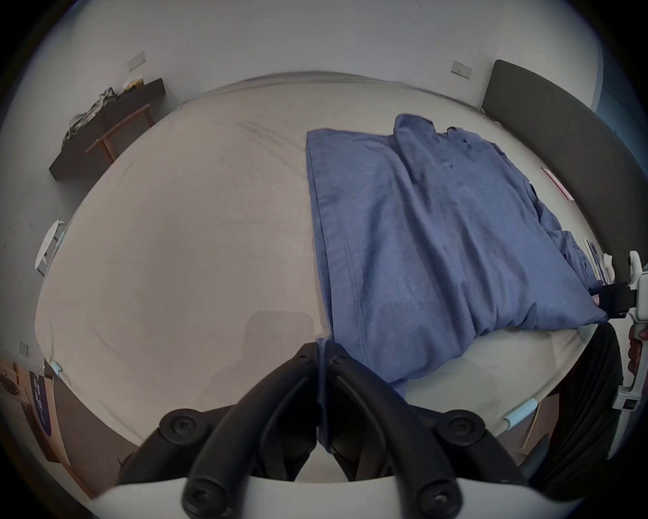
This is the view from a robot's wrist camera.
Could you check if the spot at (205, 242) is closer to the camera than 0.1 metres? no
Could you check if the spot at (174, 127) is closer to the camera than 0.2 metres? no
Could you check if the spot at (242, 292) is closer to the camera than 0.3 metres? yes
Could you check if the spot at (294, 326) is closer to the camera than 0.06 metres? no
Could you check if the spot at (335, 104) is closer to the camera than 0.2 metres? no
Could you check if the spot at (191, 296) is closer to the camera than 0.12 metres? no
